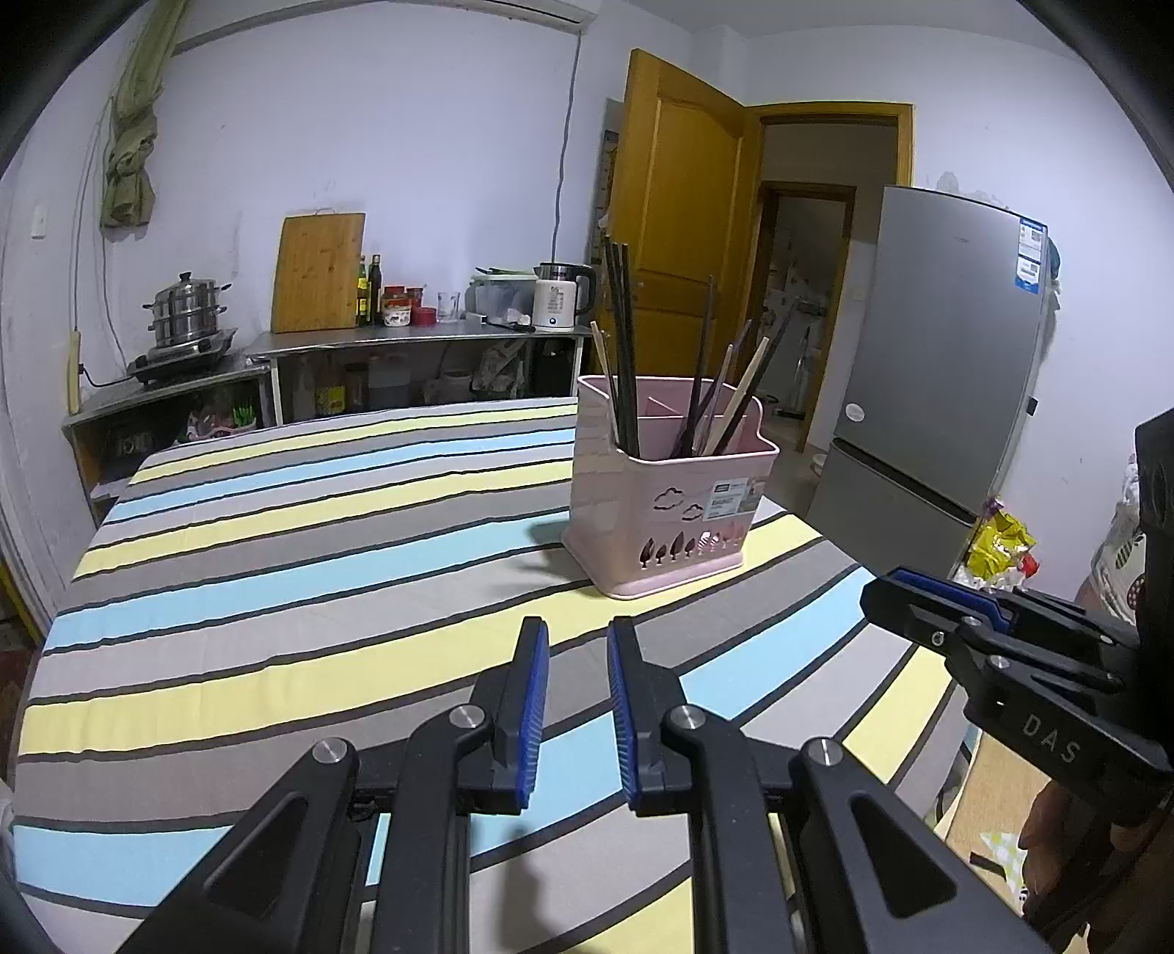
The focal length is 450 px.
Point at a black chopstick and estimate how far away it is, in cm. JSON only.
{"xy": [731, 428], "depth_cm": 30.3}
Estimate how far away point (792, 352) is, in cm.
357.6
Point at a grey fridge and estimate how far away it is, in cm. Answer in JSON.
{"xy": [935, 405], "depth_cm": 84.8}
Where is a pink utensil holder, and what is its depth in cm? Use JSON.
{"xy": [654, 521], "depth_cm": 31.0}
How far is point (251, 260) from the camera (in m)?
1.089
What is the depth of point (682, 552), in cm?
34.4
